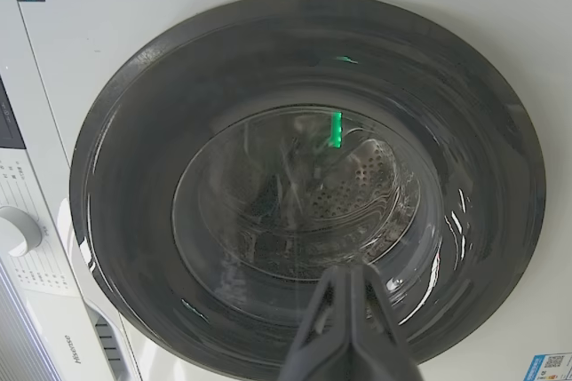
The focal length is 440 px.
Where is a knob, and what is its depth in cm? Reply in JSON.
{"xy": [12, 230], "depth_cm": 44.1}
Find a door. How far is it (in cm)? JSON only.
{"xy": [480, 154], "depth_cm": 39.3}
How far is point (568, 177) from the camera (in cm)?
45.2
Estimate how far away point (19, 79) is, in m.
0.368
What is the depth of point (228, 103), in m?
0.369
